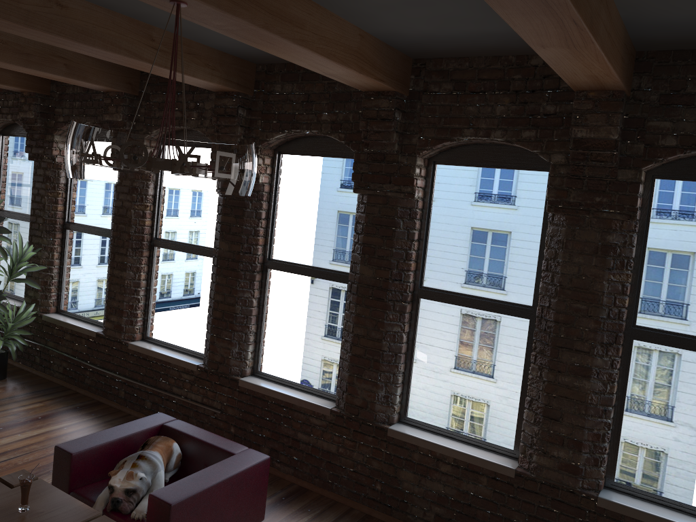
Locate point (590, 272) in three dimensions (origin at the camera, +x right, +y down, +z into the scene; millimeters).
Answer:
(1506, 242, 3731)

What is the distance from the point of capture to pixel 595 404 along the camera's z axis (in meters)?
3.74

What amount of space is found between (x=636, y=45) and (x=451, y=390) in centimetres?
257

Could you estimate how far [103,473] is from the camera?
3948mm

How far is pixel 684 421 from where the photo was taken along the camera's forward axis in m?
3.62

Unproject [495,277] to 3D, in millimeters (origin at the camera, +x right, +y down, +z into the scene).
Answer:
(1039, 314, 4251)

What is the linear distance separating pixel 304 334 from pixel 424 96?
2.19 metres

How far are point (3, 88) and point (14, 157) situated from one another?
1191 millimetres

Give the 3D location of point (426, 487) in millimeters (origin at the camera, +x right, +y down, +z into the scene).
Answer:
(561, 1820, 4305)

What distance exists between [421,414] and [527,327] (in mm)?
1063

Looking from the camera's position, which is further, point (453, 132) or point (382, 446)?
point (382, 446)

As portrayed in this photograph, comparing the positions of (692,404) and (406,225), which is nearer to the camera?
(692,404)

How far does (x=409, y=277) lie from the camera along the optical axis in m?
4.46

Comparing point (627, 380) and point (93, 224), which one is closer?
point (627, 380)

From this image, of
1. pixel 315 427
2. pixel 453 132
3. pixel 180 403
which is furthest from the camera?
pixel 180 403

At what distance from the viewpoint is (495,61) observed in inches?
158

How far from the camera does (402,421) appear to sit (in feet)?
15.0

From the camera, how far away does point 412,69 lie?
433 cm

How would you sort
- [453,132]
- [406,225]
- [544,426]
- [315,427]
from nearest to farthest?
1. [544,426]
2. [453,132]
3. [406,225]
4. [315,427]

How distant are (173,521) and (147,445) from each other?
0.77 metres

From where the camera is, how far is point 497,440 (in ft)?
13.8

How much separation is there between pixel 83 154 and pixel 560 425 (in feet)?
10.5

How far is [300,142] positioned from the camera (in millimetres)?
5091
